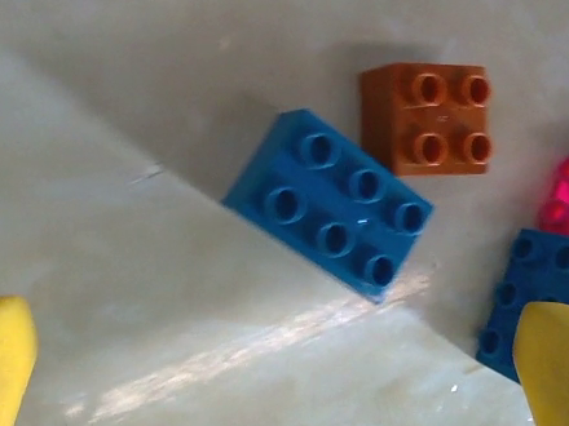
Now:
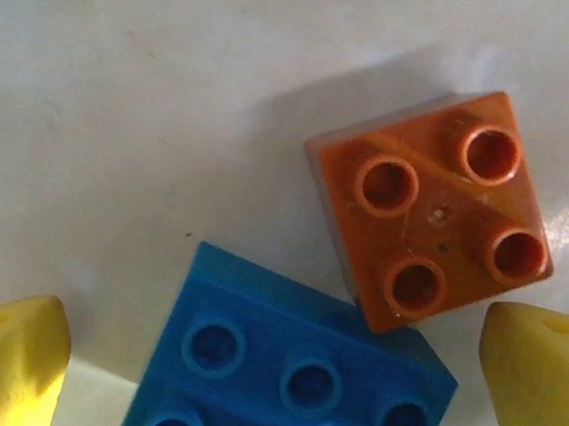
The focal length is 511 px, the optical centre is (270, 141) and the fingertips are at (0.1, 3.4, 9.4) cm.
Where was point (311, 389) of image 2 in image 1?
[364, 190]
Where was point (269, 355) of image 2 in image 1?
[346, 164]
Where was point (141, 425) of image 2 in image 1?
[263, 195]
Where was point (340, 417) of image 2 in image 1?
[373, 212]
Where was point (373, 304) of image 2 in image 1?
[401, 156]
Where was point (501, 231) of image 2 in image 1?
[476, 131]
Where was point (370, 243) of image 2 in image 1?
[406, 122]
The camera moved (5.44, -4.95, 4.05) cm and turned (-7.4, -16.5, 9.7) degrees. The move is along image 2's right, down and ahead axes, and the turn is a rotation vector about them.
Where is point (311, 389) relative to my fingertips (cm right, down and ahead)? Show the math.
Match in image 1: (364, 190)
Lens distortion: small
Corrected for the turn = (364, 190) rotated by (7.4, 16.5, -9.7) degrees = (531, 94)
Parallax in y = 94 - 389 = -295 px
Pixels from centre = 94 - 141 = -47 px
Depth = (focal length × move down - pixels from centre × move ahead) / parallax = (511 × (-4.95) - (-47) × 4.05) / (-295) = (-2529.45 - (-190.35)) / (-295) = -2339.1 / (-295) = 7.9 cm
Right of the camera = (x - centre x) × depth / focal length = (311 - 270) × 7.9 / 511 = 0.6 cm
Down from the camera = (y - centre y) × depth / focal length = (389 - 141) × 7.9 / 511 = 3.8 cm
Offset = (right, down, depth) - fingertips = (0.6, 3.8, 7.9) - (0.1, 3.4, 9.4) = (0.5, 0.4, -1.5) cm
Between the fingers? yes
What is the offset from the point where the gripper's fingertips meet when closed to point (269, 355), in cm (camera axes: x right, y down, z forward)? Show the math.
Match in image 1: (346, 164)
Lens distortion: small
Corrected for the turn = (346, 164) rotated by (7.4, 16.5, -9.7) degrees = (505, 69)
Parallax in y = 69 - 355 = -286 px
Pixels from centre = 69 - 141 = -72 px
Depth = (focal length × move down - pixels from centre × move ahead) / parallax = (511 × (-4.95) - (-72) × 4.05) / (-286) = (-2529.45 - (-291.6)) / (-286) = -2237.85 / (-286) = 7.8 cm
Right of the camera = (x - centre x) × depth / focal length = (269 - 270) × 7.8 / 511 = 0.0 cm
Down from the camera = (y - centre y) × depth / focal length = (355 - 141) × 7.8 / 511 = 3.3 cm
Offset = (right, down, depth) - fingertips = (0.0, 3.3, 7.8) - (0.1, 3.4, 9.4) = (-0.1, -0.1, -1.6) cm
Between the fingers? yes
